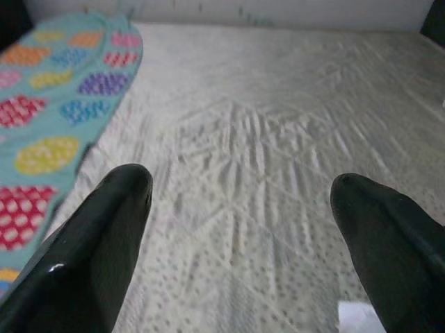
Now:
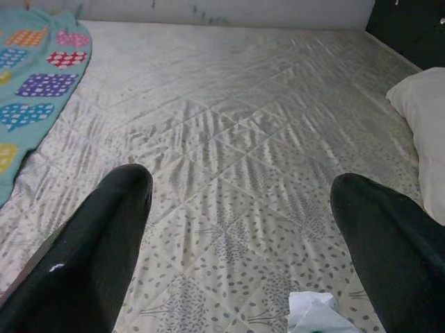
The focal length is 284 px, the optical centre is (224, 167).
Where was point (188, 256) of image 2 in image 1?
[236, 256]
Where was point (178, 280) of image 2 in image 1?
[227, 279]
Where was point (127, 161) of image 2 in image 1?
[176, 160]
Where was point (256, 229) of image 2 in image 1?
[304, 235]
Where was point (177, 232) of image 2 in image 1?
[226, 232]
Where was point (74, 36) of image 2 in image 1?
[126, 37]
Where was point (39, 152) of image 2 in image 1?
[97, 146]
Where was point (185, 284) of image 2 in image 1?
[234, 283]
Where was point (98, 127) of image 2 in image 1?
[150, 125]
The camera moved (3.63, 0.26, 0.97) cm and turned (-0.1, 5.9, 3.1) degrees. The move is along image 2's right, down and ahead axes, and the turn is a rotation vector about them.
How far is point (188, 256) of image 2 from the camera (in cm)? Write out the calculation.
In image 1: (236, 256)
Lens distortion: small
Without the rotation = (236, 256) rotated by (0.1, -5.9, -3.1) degrees = (212, 255)
Parallax in x = 212 − 188 = 24 px
Pixels from centre = 212 − 224 = -12 px
Depth = (focal length × move right − pixels from centre × move ahead) / parallax = (284 × 3.63 − (-12) × 0.97) / 24 = (1030.92 − (-11.64)) / 24 = 1042.56 / 24 = 43.4 cm
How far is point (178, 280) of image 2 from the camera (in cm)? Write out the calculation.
In image 1: (227, 279)
Lens distortion: small
Without the rotation = (227, 279) rotated by (0.1, -5.9, -3.1) degrees = (204, 279)
Parallax in x = 204 − 178 = 26 px
Pixels from centre = 204 − 224 = -20 px
Depth = (focal length × move right − pixels from centre × move ahead) / parallax = (284 × 3.63 − (-20) × 0.97) / 26 = (1030.92 − (-19.4)) / 26 = 1050.32 / 26 = 40.4 cm
